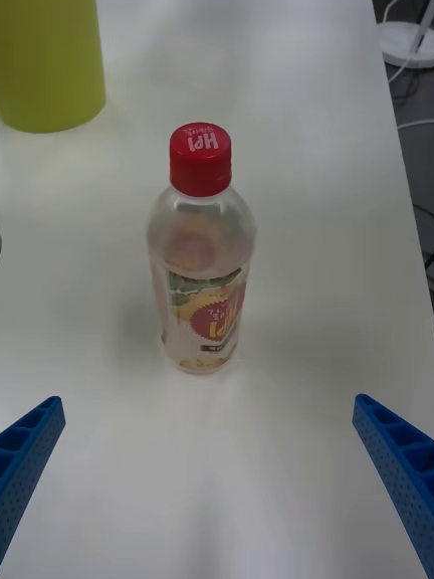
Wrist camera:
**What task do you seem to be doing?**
Probably reaching to grasp a bottle.

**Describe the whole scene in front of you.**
A clear plastic bottle with a red cap and a colourful label stands on a white table between my two blue gripper fingers. Part of a yellow-green object is visible at the top left. Beyond the table's edge on the right there are some cables and a white object.

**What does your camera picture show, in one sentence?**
It shows a clear bottle with a red cap standing on a white tabletop, with blue gripper fingers at the lower edges of the view.

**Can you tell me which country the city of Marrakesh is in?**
Marrakesh is in Morocco.

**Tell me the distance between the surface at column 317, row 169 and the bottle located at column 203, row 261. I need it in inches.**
13.6

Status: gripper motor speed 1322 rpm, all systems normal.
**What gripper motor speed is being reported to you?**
The reported gripper motor speed is 1322 rpm.

